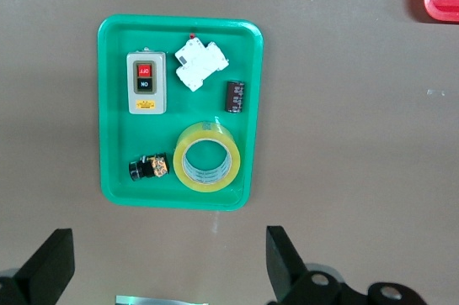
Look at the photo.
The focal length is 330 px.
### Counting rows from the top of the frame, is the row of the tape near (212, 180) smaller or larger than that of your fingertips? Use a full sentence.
The row number is smaller for the tape near (212, 180).

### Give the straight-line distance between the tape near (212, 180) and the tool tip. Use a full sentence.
The straight-line distance between the gripper tips and the tape near (212, 180) is 0.396 m.

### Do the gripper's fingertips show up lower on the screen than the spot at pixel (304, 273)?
No.

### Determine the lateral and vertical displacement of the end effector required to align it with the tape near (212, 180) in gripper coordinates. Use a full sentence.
The in-plane displacement from the gripper axis to the tape near (212, 180) amounts to 0.044 m right and 0.090 m down.

